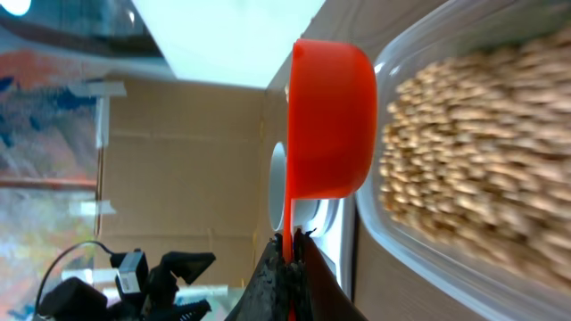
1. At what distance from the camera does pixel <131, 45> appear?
approximately 110.2 cm
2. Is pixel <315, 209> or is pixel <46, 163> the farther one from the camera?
pixel <46, 163>
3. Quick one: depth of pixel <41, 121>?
approximately 105.6 cm
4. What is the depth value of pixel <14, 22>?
approximately 105.8 cm
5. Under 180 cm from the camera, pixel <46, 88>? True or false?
true
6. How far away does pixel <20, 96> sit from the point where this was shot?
approximately 105.0 cm
